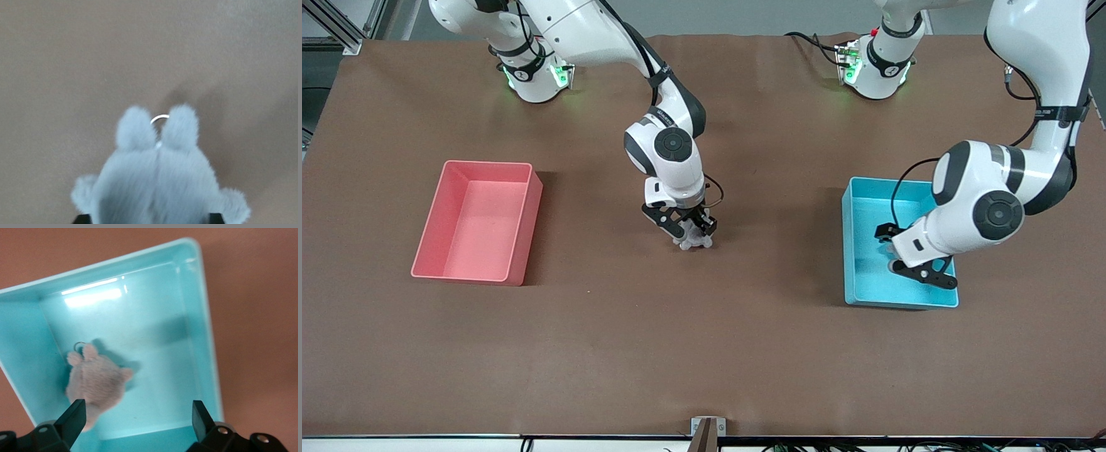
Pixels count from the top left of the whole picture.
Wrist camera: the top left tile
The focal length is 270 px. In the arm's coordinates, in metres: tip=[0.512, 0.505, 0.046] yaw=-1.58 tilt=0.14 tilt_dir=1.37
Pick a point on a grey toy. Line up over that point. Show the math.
Grey toy: at (155, 201)
Spot straight below the gripper: (149, 223)
Error right in the image ≈ 0.008 m
Error up in the image ≈ 0.021 m
Image right, in the arm's axes = (cos(yaw), sin(yaw)) = (cos(-1.58), sin(-1.58)) = (-0.009, -1.000)
Image up, in the arm's axes = (-sin(yaw), cos(yaw)) = (1.000, -0.009)
Move = error right × image right + error up × image up = 0.008 × (-0.009, -1.000) + 0.021 × (1.000, -0.009) = (0.021, -0.008) m
New position = tip + move = (0.512, 0.505) + (0.021, -0.008) = (0.533, 0.497) m
Length of the move = √(0.021² + (-0.008)²) = 0.022 m
Lined up to begin with (within 0.02 m)? 0.022 ≥ 0.02, so no
